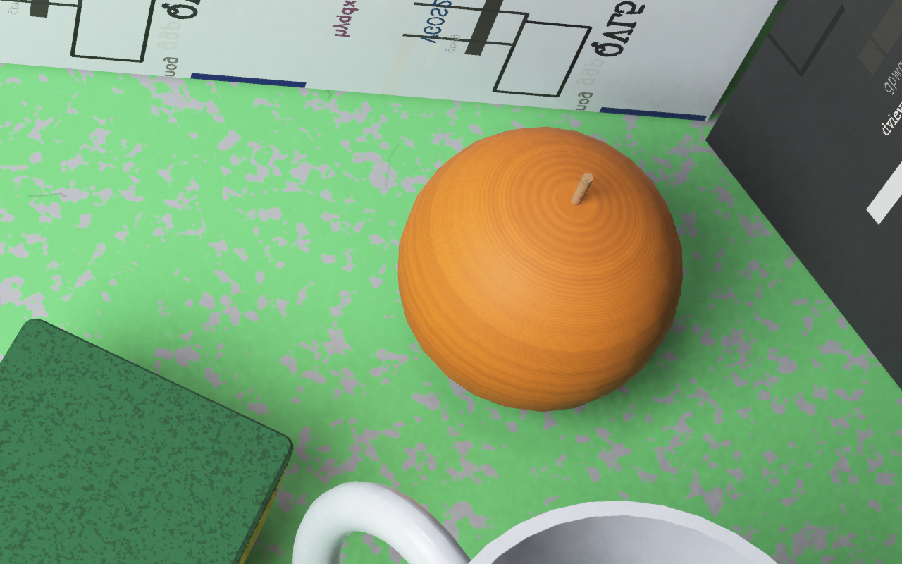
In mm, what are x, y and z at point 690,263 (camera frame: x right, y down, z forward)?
(63, -5, 596)

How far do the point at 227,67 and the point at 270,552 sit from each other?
0.133 metres

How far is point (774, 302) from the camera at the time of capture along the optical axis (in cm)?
59.6

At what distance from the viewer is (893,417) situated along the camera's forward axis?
0.587 m

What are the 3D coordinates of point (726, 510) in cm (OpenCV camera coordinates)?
(6.9, 5.7, 56.1)

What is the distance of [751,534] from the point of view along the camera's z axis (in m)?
0.559

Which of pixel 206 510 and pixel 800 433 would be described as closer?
pixel 206 510

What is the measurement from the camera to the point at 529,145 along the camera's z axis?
0.529 m

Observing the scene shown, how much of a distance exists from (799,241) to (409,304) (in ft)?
0.404

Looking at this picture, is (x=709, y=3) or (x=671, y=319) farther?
(x=709, y=3)

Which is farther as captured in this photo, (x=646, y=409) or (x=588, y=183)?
(x=646, y=409)

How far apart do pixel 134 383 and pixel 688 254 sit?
169mm

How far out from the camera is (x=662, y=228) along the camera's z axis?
52.9cm

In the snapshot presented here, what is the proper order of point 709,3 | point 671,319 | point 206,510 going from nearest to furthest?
point 206,510
point 671,319
point 709,3

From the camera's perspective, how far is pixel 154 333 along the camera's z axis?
0.549 m

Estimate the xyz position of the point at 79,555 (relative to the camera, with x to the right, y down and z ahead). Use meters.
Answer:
(-0.078, 0.058, 0.474)

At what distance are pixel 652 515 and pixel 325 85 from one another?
0.208 meters

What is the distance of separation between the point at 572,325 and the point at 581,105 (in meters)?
0.111

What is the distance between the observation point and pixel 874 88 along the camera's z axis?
549 mm

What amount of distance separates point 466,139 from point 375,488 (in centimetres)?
18.0

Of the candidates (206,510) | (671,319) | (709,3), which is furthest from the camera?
(709,3)

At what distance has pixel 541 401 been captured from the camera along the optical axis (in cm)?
53.1

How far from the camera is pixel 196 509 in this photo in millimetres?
485
